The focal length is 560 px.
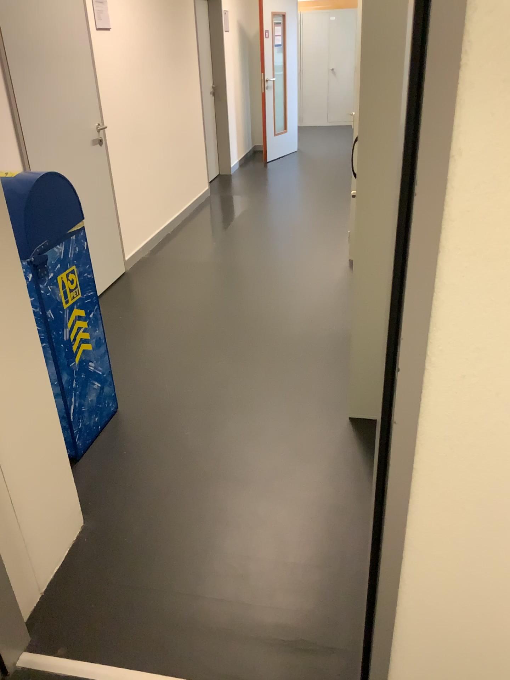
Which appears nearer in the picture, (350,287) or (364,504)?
(364,504)

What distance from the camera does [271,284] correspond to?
3814 mm

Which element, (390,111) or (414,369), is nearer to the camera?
(414,369)

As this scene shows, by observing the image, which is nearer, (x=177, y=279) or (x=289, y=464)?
(x=289, y=464)

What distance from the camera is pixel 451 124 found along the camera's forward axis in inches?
25.4

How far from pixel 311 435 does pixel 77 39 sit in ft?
8.71

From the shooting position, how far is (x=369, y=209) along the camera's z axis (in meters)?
2.23

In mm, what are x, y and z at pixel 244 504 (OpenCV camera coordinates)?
(-34, 613, 2006)

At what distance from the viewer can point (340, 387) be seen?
262 cm

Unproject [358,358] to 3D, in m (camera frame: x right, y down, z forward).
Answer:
(0.45, 0.11, 2.41)

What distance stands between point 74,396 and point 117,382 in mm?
573

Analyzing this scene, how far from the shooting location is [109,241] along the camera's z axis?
382cm

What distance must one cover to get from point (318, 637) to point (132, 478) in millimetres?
931

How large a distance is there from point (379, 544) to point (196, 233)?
4174 mm

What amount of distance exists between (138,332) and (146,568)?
1717mm

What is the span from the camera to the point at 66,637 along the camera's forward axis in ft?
5.12

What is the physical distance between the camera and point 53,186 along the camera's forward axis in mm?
1972

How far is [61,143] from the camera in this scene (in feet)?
10.5

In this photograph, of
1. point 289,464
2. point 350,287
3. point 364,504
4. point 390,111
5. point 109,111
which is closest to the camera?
point 390,111

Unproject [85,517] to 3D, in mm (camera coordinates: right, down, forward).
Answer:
(-590, 648, 1969)

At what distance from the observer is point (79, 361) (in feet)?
7.36

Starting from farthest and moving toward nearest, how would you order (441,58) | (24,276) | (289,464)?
(289,464)
(24,276)
(441,58)

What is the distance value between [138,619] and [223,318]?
78.6 inches
